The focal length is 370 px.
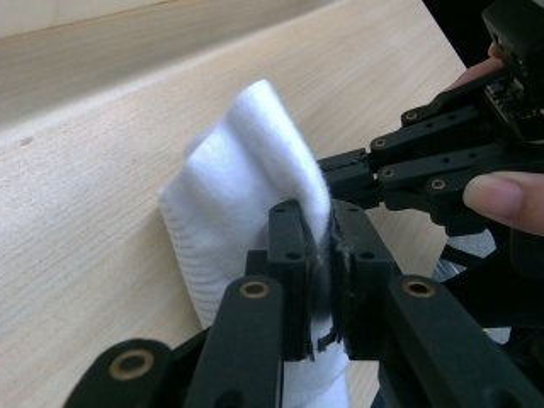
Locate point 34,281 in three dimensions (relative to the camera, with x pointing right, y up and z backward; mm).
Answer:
(-79, -26, -125)

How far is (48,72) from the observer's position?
15.0cm

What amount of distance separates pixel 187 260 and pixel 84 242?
41 mm

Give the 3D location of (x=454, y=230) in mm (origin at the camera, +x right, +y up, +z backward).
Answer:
(75, -11, -149)

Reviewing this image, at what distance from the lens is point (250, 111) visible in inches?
4.21

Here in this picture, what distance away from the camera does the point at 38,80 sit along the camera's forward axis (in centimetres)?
14.6

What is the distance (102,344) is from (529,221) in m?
0.151

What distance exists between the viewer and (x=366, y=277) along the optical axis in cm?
7.4

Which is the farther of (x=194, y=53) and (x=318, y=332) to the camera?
(x=194, y=53)

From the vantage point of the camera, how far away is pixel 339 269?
0.084 meters

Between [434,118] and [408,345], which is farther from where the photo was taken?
[434,118]

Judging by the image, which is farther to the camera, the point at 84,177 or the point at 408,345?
the point at 84,177

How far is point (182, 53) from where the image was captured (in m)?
0.191

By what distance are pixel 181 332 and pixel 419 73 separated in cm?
31.4

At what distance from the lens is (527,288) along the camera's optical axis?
0.348 metres

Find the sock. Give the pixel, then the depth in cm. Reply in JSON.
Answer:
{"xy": [249, 170], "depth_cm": 11.2}

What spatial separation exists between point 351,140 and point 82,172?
0.167 m

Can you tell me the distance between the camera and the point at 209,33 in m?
0.206
